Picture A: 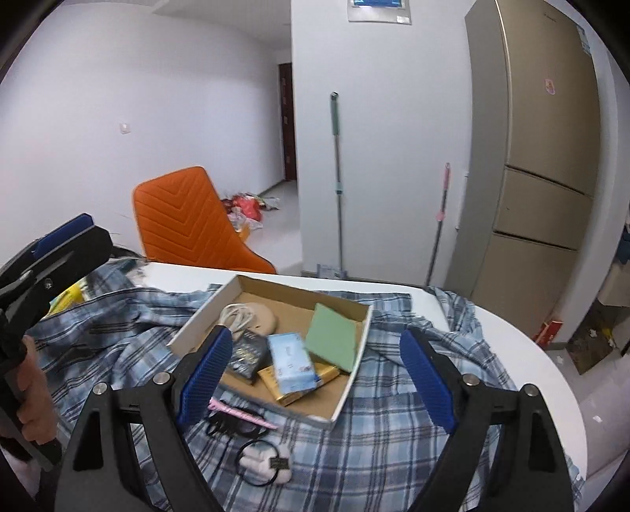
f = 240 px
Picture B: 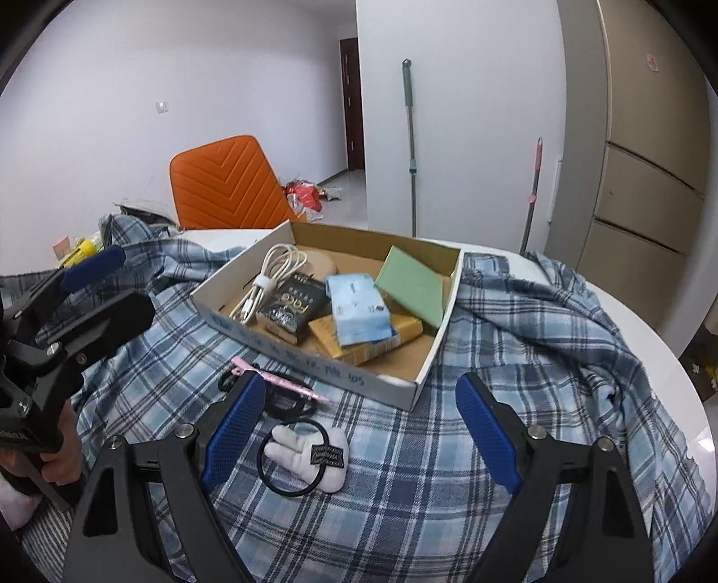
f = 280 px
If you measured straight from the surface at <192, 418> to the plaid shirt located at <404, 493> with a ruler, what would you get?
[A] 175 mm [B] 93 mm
A
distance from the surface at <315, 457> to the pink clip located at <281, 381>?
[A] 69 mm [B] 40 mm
A
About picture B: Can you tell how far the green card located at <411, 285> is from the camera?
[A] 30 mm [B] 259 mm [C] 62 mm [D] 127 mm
B
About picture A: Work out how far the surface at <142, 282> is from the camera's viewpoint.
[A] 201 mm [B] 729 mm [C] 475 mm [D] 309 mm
C
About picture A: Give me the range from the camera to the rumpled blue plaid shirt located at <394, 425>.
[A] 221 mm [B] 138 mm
A
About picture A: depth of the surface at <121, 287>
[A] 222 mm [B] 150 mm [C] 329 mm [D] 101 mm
C
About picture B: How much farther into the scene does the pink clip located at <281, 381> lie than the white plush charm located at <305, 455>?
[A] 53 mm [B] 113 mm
A
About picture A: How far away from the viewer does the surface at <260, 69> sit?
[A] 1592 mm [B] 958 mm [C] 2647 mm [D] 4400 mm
C
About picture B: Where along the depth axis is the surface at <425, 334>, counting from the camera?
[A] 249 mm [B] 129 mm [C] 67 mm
A
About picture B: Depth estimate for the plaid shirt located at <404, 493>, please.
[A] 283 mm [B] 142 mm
B
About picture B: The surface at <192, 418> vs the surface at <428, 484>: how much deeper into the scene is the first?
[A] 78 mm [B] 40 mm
B
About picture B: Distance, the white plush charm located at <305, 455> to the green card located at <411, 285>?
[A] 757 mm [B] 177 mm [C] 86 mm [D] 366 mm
B
